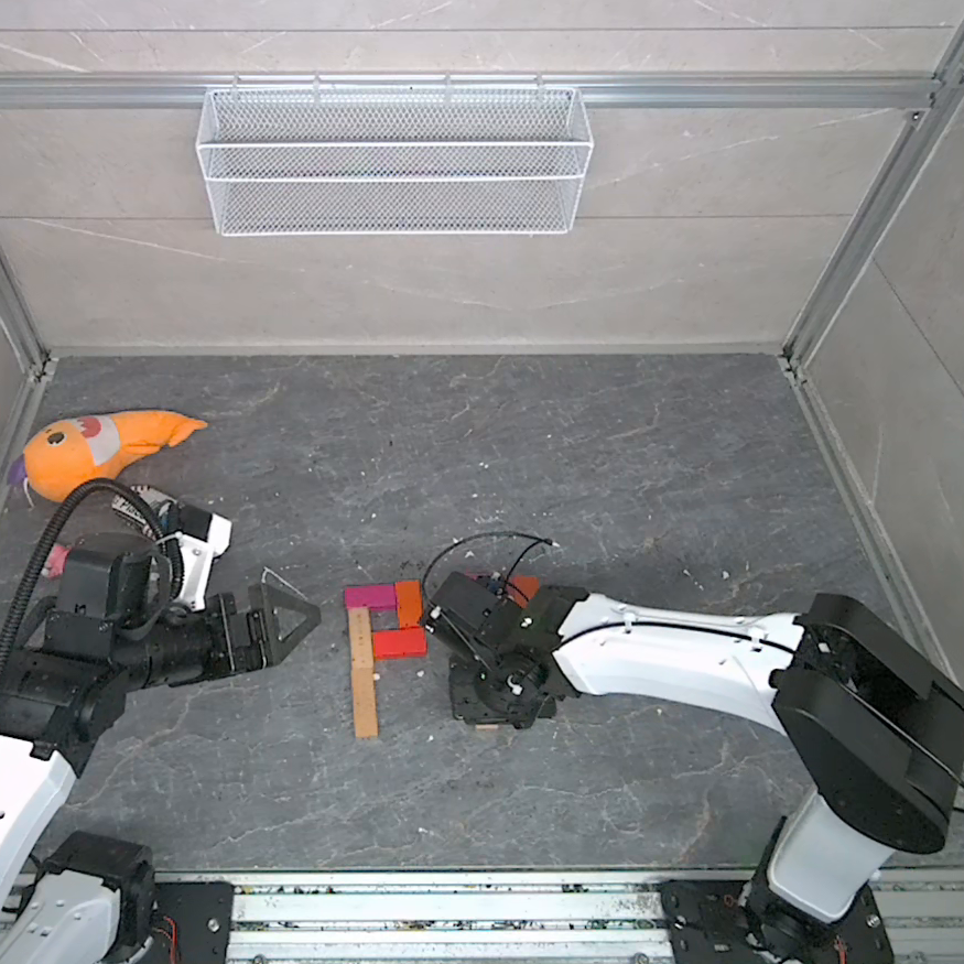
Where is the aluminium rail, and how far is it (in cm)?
(285, 927), 76.2 cm
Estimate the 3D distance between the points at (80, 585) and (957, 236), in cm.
103.5
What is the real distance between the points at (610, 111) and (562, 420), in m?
0.414
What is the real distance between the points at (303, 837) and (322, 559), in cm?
31.6
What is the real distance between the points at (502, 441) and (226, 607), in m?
0.577
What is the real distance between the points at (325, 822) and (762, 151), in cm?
94.4
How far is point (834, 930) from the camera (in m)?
0.626
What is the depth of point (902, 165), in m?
1.001
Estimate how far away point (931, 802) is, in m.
0.451
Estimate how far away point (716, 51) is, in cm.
91.6
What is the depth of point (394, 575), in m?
0.988
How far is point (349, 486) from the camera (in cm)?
107.8
